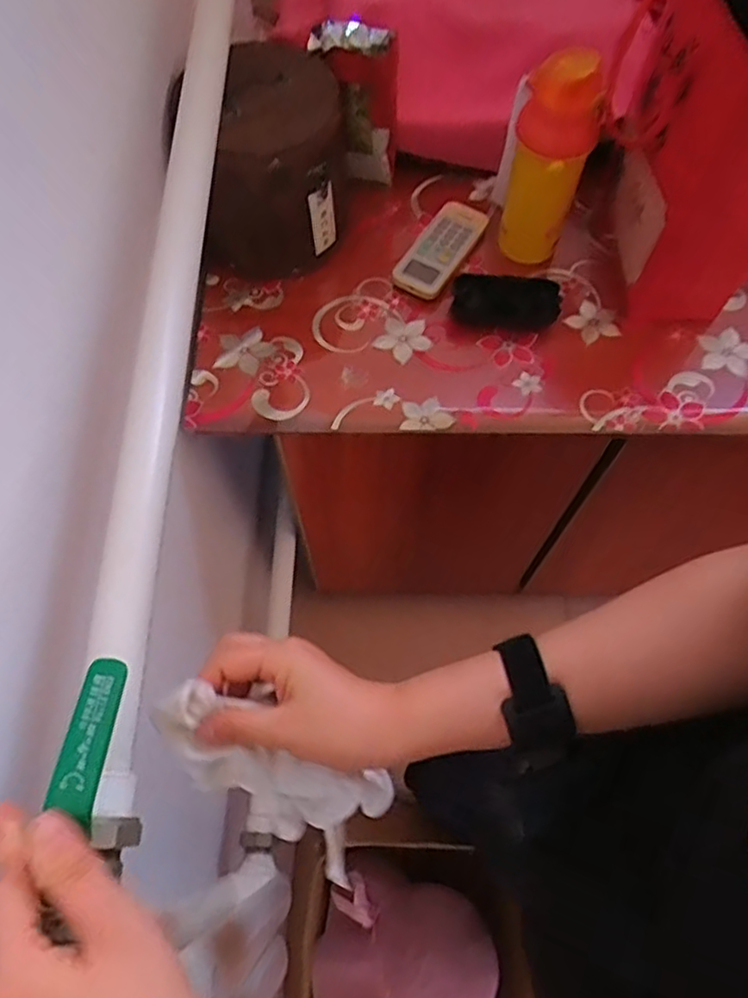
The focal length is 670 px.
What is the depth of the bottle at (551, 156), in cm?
65.3
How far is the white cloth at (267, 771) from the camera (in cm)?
39.2
